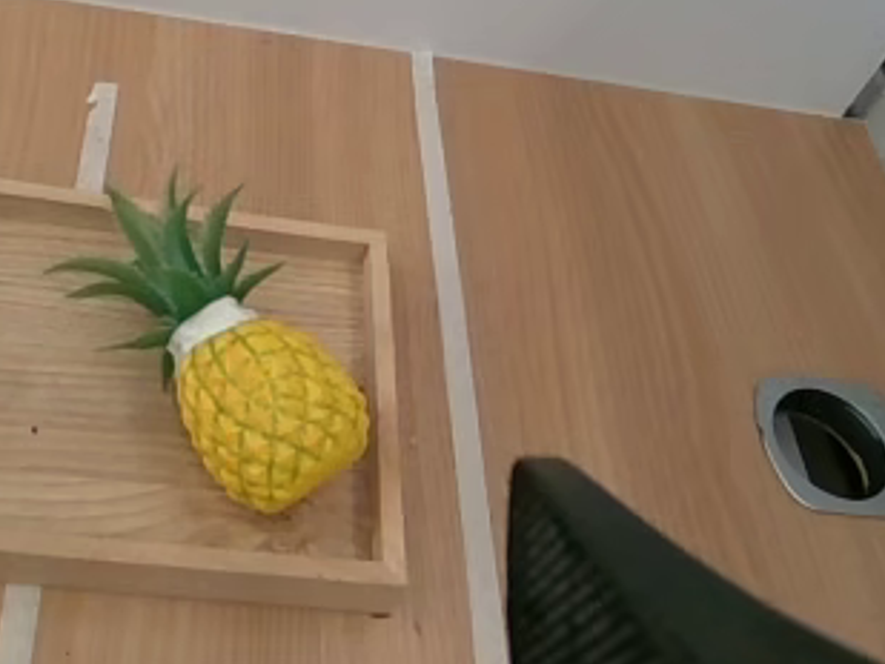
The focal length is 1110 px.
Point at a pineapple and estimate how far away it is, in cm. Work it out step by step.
Location: (270, 407)
Edges: (114, 190), (332, 474)
Apparent size = √((332 − 114)² + (474 − 190)²) = 358 px
Physical size ≈ 13.0 cm
Depth = focal length × physical size ÷ apparent size = 1110 × 13.0 ÷ 358 = 40.3 cm
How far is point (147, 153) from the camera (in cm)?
51.8
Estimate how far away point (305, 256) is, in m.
0.484
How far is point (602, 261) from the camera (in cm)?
53.4
